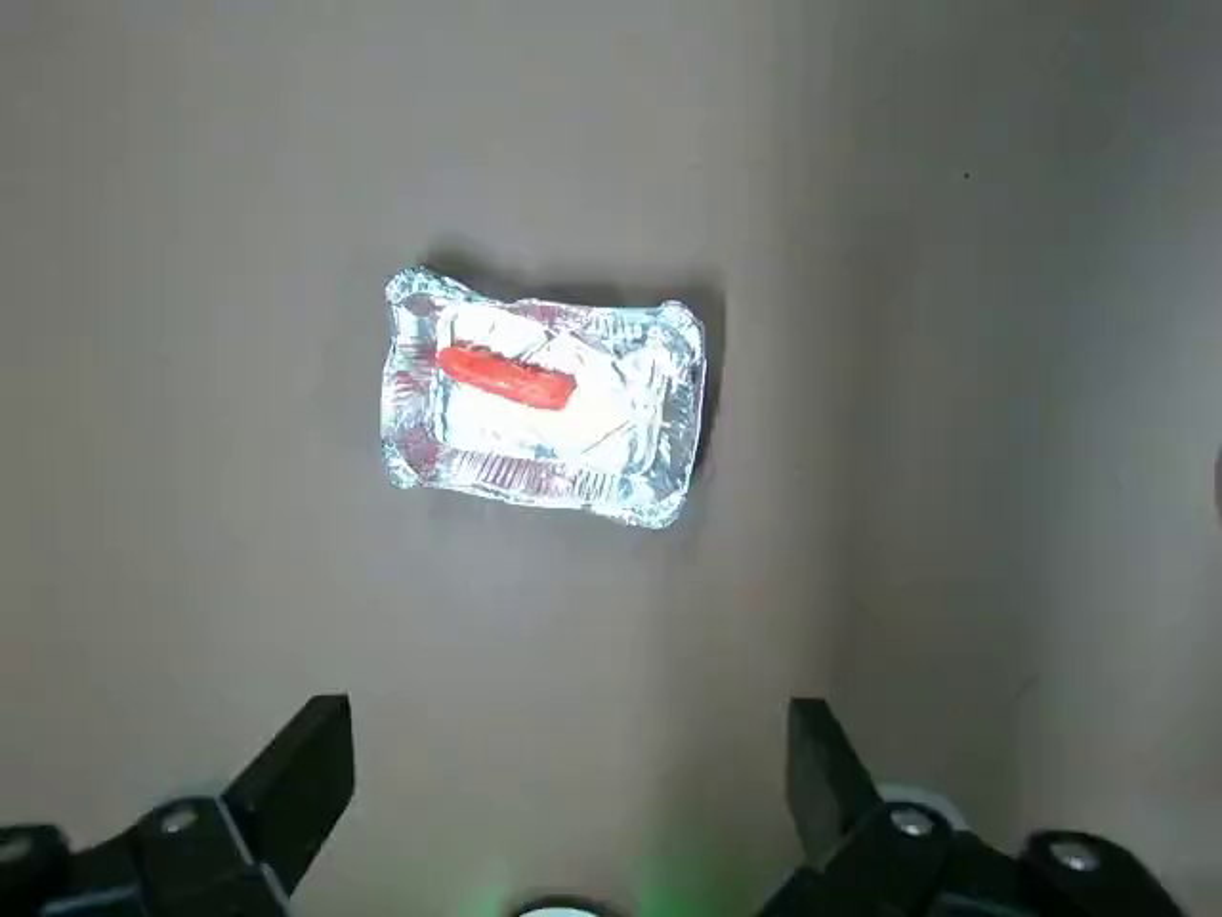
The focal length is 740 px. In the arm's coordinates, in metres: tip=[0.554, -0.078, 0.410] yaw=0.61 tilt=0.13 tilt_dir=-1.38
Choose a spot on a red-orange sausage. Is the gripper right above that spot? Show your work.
Red-orange sausage: pixel (537, 386)
Spot straight below the gripper: (641, 404)
Offset right in the image ≈ -0.074 m
Offset up in the image ≈ 0.014 m
Image right, in the arm's axes = (cos(yaw), sin(yaw)) = (cos(0.61), sin(0.61)) = (0.820, 0.573)
Image up, in the arm's axes = (-sin(yaw), cos(yaw)) = (-0.573, 0.820)
Move = offset right * image right + offset up * image up = -0.074 * (0.820, 0.573) + 0.014 * (-0.573, 0.820) = (-0.069, -0.031) m
New position = tip + move = (0.554, -0.078) + (-0.069, -0.031) = (0.485, -0.109) m
Distance to move = sqrt((-0.069)^2 + (-0.031)^2) = 0.076 m
Lined up (within 0.02 m)? 0.076 >= 0.02, so no
